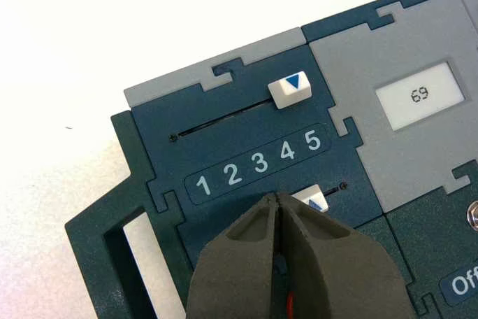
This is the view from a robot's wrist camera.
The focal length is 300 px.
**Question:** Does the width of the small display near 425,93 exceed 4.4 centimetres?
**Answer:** no

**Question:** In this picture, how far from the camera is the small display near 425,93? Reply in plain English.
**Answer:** Roughly 16.8 centimetres.

